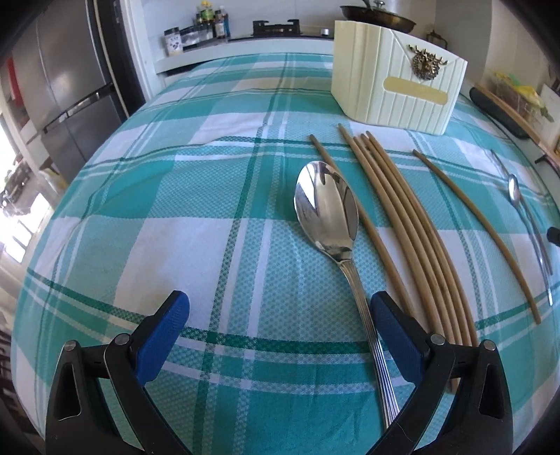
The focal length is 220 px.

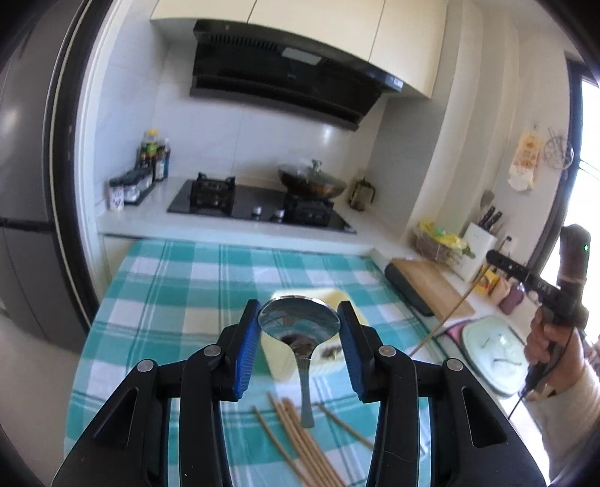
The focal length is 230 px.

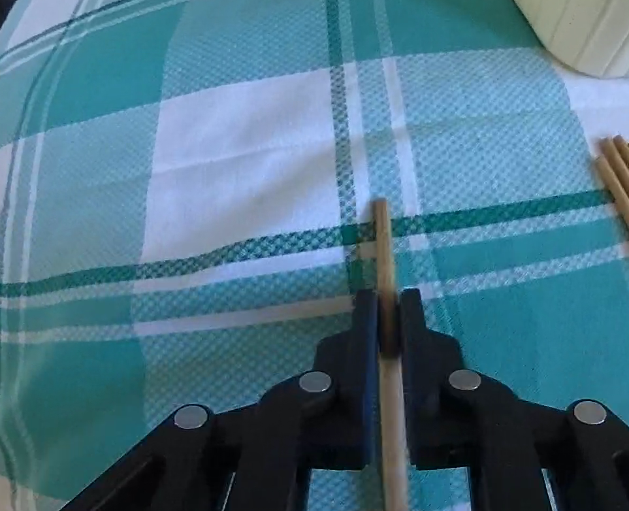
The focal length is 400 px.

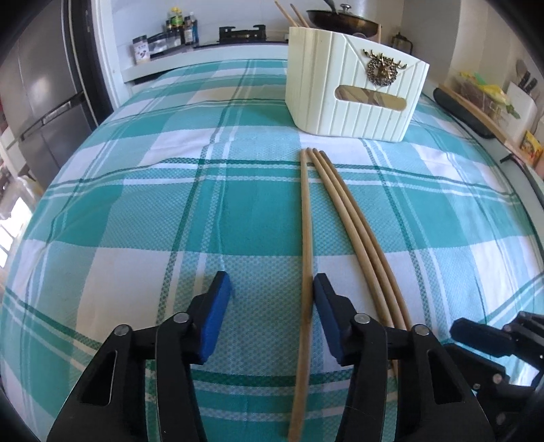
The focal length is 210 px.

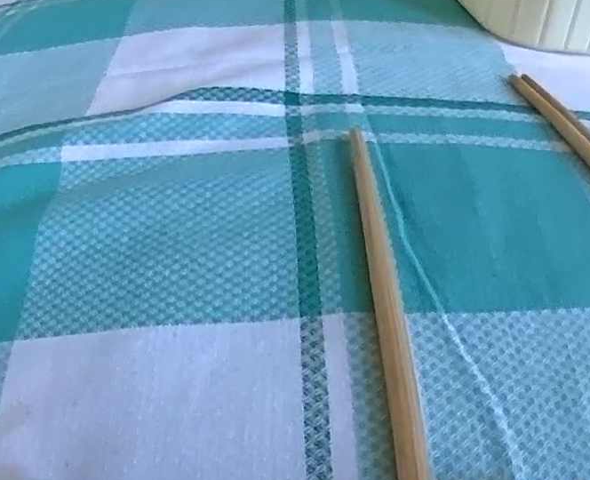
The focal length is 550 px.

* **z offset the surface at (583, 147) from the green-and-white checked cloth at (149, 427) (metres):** 0.067
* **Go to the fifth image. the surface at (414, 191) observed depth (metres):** 0.167
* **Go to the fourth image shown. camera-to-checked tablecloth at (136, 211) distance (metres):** 0.154
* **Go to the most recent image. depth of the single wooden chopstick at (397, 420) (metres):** 0.114
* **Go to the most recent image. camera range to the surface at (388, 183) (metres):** 0.169
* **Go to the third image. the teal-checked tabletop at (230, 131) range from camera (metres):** 0.152
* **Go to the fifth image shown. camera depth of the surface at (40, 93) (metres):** 0.214
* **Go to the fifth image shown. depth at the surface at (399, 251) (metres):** 0.150
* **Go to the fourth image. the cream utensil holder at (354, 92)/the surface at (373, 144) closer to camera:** cream utensil holder at (354, 92)
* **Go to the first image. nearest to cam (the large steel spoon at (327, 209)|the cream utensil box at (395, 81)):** large steel spoon
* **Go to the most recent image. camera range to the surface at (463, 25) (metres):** 0.253
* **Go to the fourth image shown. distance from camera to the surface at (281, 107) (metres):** 0.269
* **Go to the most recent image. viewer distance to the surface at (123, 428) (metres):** 0.115
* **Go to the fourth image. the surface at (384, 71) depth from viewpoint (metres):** 0.149
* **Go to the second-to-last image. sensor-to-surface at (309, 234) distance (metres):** 0.144
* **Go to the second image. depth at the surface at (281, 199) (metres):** 1.083
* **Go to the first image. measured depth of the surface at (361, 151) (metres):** 0.183
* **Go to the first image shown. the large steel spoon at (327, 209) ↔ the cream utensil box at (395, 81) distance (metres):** 0.183
